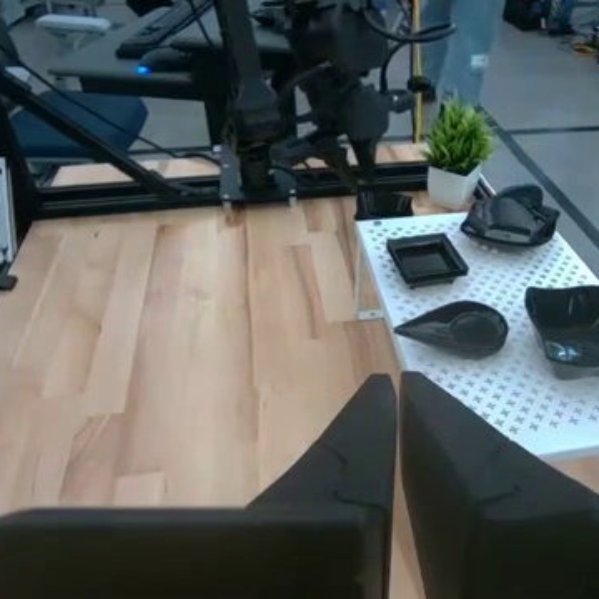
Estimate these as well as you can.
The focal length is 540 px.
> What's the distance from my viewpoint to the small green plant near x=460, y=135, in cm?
~81.0cm.
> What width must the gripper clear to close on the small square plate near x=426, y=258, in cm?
~6.4cm.
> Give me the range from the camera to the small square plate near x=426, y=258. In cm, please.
~53.6cm.
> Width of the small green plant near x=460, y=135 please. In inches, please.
~3.8in.
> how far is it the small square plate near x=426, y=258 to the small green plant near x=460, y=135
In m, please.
~0.356m.
